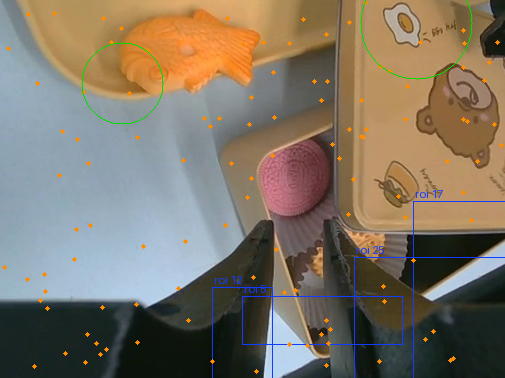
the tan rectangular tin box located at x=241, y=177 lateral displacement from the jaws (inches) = 1.0 to the left
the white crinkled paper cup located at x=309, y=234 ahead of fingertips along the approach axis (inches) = 1.6
